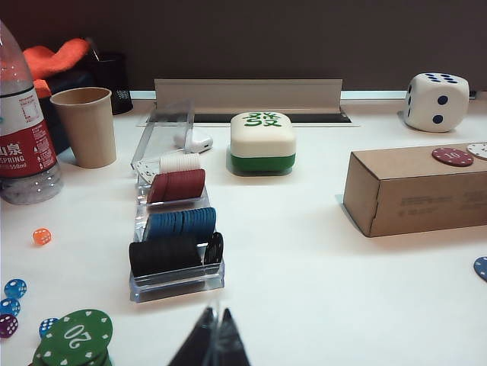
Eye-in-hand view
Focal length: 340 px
Given the gripper's current pointing direction, how far ahead of the fingertips is the paper cup @ (x=86, y=126)?
357 millimetres ahead.
Find the left/right offset of the bottle @ (x=23, y=136) relative to the tips of the gripper.
It's 232 millimetres to the left.
Fingertips to the red chip @ (x=453, y=157), what's the distance?
The gap is 342 millimetres.
Quick one: is the paper cup @ (x=86, y=126) leftward of the tool tip?
Yes
Is the bottle @ (x=23, y=136) beyond where the jaws end up after a 100 millimetres advance along their pointing direction?
Yes
